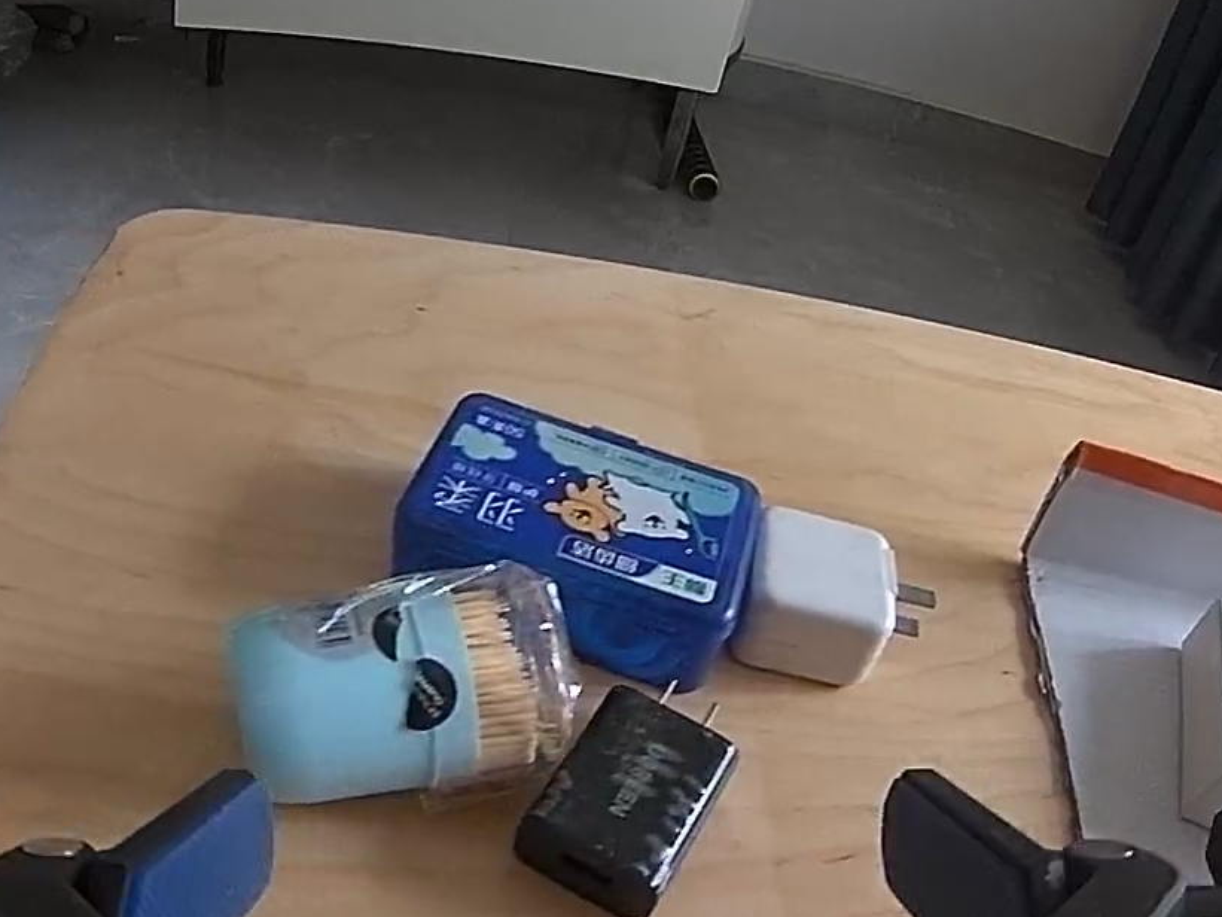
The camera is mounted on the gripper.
Tell me how wide the black charger is. In centimetres, please. No need to be exact. Just the number.

3

Depth of the toothpick jar from the viewer, in centimetres? No need to be exact. Just the number.

20

